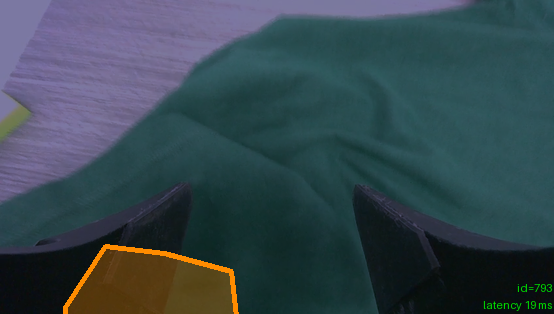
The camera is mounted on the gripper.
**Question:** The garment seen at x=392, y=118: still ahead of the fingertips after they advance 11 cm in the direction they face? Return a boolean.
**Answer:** False

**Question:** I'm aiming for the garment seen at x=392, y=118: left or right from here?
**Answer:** Right.

